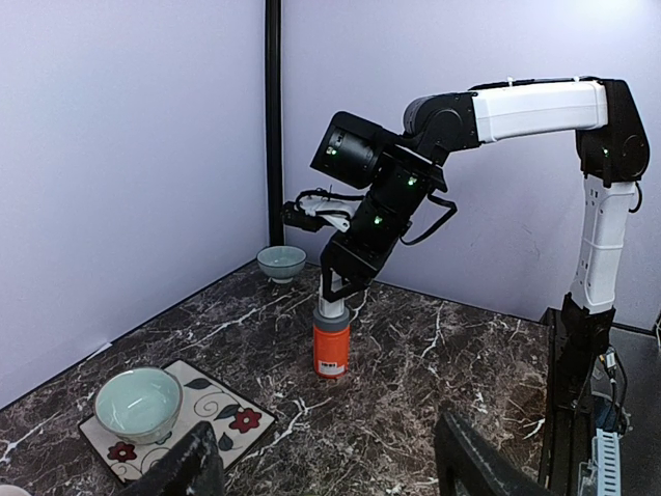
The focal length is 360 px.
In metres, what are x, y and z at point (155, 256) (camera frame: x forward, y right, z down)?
(0.660, -0.353, 0.018)

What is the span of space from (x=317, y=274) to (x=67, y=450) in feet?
2.071

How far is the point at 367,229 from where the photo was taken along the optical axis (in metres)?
0.386

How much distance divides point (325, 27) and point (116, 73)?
483mm

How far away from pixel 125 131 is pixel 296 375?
0.513 m

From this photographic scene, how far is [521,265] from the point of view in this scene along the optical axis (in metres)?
0.698

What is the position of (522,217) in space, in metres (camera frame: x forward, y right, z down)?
(0.665, 0.398, -0.063)

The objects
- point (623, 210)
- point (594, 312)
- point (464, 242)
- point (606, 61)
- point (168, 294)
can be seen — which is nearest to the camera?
point (623, 210)

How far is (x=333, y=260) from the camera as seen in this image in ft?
1.327

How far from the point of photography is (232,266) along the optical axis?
0.880m

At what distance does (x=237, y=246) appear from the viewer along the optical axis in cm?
87.3

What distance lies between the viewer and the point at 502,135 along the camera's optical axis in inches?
12.83

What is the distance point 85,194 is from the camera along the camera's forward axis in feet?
1.637

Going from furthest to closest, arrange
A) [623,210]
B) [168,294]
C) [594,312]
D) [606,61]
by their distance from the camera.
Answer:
[168,294], [606,61], [594,312], [623,210]

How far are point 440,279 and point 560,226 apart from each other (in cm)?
30.5

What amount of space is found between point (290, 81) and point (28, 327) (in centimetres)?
78.6

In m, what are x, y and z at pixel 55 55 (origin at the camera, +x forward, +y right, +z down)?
(0.381, -0.426, -0.302)

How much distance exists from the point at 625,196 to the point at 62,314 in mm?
868

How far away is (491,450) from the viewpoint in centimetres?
6.8

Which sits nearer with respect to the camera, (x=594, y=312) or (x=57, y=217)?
(x=594, y=312)

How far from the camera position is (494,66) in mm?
589

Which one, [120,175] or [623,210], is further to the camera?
[120,175]

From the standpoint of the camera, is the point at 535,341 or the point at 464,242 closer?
the point at 535,341
